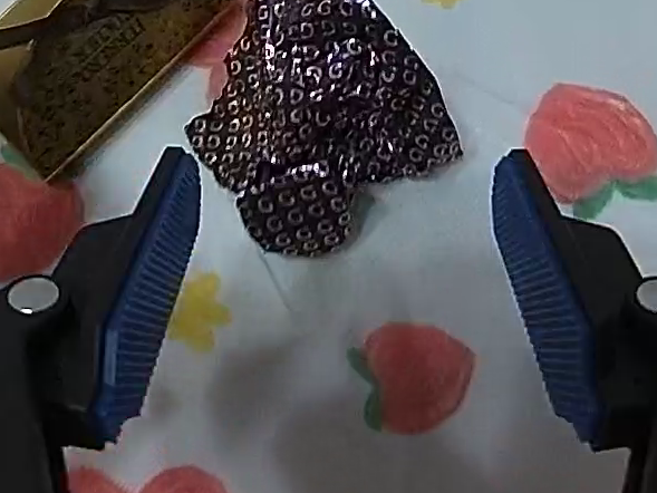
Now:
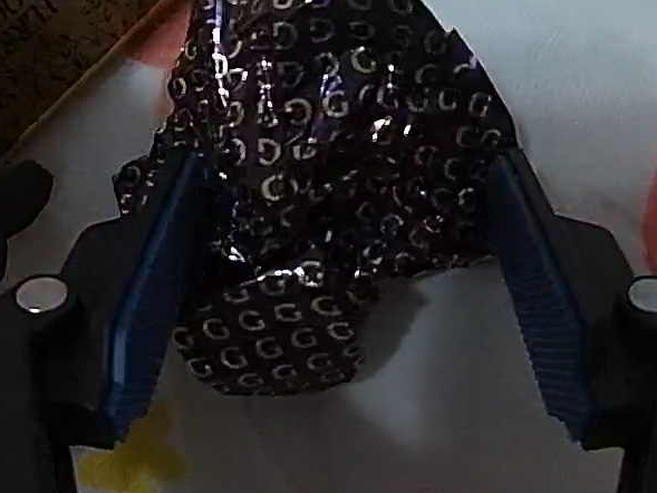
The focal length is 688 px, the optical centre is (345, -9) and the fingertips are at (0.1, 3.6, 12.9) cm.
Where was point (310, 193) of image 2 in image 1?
[318, 121]
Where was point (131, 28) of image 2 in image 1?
[191, 40]
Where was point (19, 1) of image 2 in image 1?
[121, 22]
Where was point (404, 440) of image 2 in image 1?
[375, 287]
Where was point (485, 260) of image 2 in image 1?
[427, 175]
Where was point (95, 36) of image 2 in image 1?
[168, 45]
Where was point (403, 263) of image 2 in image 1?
[373, 170]
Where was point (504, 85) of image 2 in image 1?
[431, 68]
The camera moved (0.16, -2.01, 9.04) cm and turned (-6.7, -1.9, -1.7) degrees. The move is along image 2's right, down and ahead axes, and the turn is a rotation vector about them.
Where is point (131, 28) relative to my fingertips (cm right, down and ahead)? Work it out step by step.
In image 1: (191, 40)
Lens distortion: small
With the camera's turn undone = (191, 40) rotated by (6.7, 1.9, 1.7) degrees = (215, -45)
Disparity in x = 215 − 131 = 84 px
Pixels from centre = 215 − 345 = -130 px
Depth = (focal length × move right − pixels from centre × move ahead) ÷ disparity = (688 × 0.16 − (-130) × 9.04) ÷ 84 = (110.08 − (-1175.2)) ÷ 84 = 1285.28 ÷ 84 = 15.3 cm
Right of the camera ≈ -5.0 cm
Down from the camera ≈ 0.8 cm
Offset = (right, down, depth) − fingertips = (-5.0, 0.8, 15.3) − (0.1, 3.6, 12.9) = (-5.1, -2.8, 2.4) cm
Is that point where the fingertips would close? no
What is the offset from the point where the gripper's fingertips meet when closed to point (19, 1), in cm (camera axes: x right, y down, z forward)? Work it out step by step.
In image 1: (121, 22)
Lens distortion: too large to triangulate
Estimated depth ≈ 13.5 cm
Right of the camera ≈ -7.0 cm
Down from the camera ≈ 0.2 cm
Offset = (right, down, depth) − fingertips = (-7.0, 0.2, 13.5) − (0.1, 3.6, 12.9) = (-7.1, -3.4, 0.6) cm
Is that point where the fingertips would close? no
